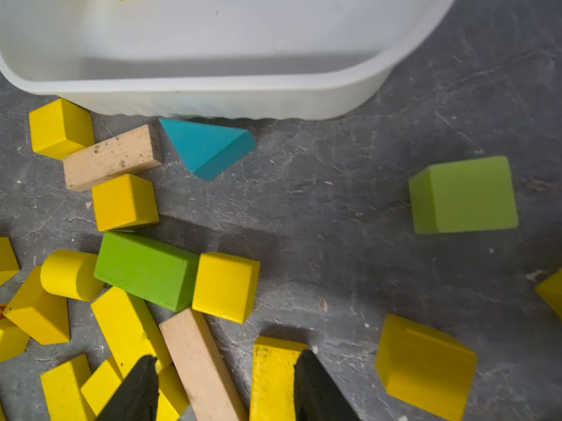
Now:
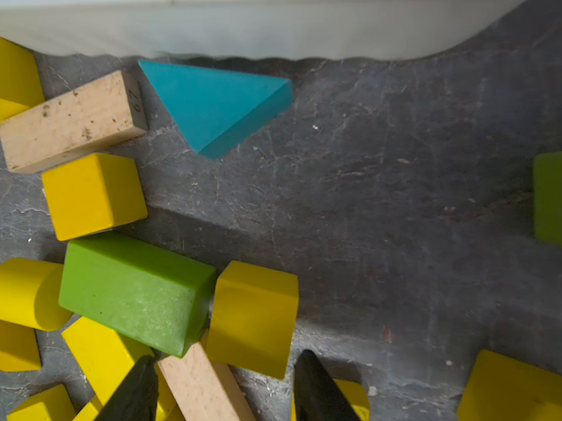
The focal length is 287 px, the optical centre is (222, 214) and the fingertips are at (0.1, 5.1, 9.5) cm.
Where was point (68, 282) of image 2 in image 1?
[102, 260]
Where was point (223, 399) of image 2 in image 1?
[204, 352]
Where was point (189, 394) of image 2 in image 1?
[180, 349]
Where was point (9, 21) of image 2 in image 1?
[86, 96]
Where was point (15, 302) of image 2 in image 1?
[62, 278]
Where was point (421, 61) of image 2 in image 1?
[335, 121]
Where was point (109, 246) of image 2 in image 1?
[132, 237]
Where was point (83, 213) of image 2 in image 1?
[117, 212]
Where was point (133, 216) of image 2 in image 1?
[150, 219]
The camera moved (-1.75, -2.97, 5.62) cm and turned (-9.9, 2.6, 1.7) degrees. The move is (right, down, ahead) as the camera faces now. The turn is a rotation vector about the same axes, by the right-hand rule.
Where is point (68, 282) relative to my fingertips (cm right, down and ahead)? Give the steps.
Same point in image 1: (102, 260)
Lens distortion: small
Without the rotation = (102, 260) rotated by (9.9, -2.6, -1.7) degrees = (89, 214)
Disparity in y = 214 − 282 = -68 px
Pixels from centre = 214 − 214 = 0 px
Depth = (focal length × move down − pixels from centre × move ahead) / disparity = (287 × (-2.97) − 0 × 5.62) / (-68) = (-852.39 − 0) / (-68) = -852.39 / (-68) = 12.5 cm
Right of the camera ≈ -6.7 cm
Down from the camera ≈ 2.8 cm
Offset = (right, down, depth) − fingertips = (-6.7, 2.8, 12.5) − (0.1, 5.1, 9.5) = (-6.8, -2.3, 3.0) cm
Is that point where the fingertips would close? no
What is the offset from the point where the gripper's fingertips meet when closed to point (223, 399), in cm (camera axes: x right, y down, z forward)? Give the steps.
Same point in image 1: (204, 352)
Lens distortion: small
Without the rotation = (204, 352) rotated by (9.9, -2.6, -1.7) degrees = (196, 296)
Disparity in y = 296 − 399 = -103 px
Pixels from centre = 296 − 214 = 82 px
Depth = (focal length × move down − pixels from centre × move ahead) / disparity = (287 × (-2.97) − 82 × 5.62) / (-103) = (-852.39 − 460.84) / (-103) = -1313.23 / (-103) = 12.7 cm
Right of the camera ≈ 0.0 cm
Down from the camera ≈ 7.6 cm
Offset = (right, down, depth) − fingertips = (0.0, 7.6, 12.7) − (0.1, 5.1, 9.5) = (-0.1, 2.5, 3.2) cm
Is that point where the fingertips would close? no
